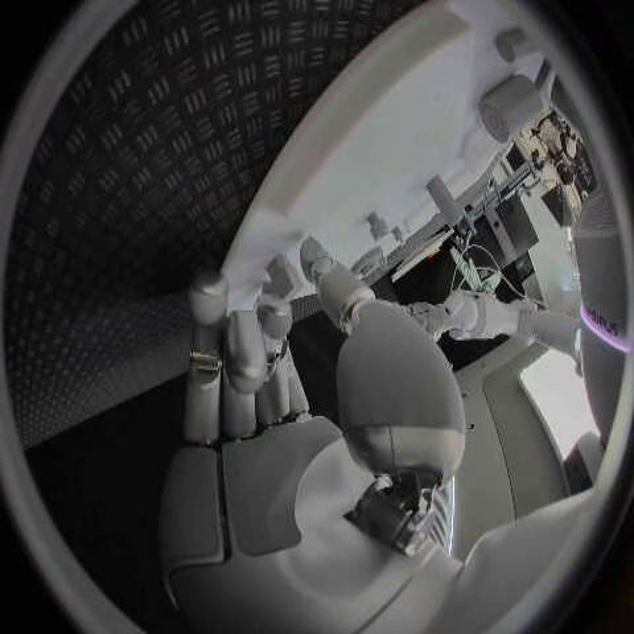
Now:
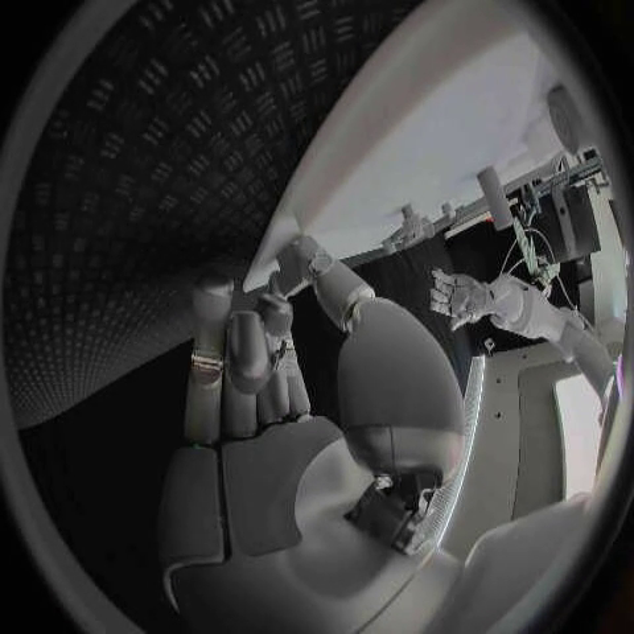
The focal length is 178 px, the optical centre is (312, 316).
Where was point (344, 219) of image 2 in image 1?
[321, 216]
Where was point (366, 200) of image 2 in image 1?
[343, 192]
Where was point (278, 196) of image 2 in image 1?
[256, 187]
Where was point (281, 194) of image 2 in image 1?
[260, 187]
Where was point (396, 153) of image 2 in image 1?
[374, 136]
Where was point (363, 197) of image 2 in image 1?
[342, 186]
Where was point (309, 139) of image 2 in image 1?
[296, 125]
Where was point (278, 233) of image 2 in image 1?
[250, 236]
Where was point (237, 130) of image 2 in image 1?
[240, 85]
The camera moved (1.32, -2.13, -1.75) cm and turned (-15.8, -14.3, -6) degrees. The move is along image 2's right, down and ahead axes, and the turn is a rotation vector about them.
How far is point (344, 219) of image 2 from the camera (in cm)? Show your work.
Same point in image 1: (321, 216)
Lens distortion: too large to triangulate
Estimated depth ≈ 8.4 cm
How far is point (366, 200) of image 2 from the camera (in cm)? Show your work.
Same point in image 1: (343, 192)
Lens distortion: too large to triangulate
Estimated depth ≈ 7.3 cm
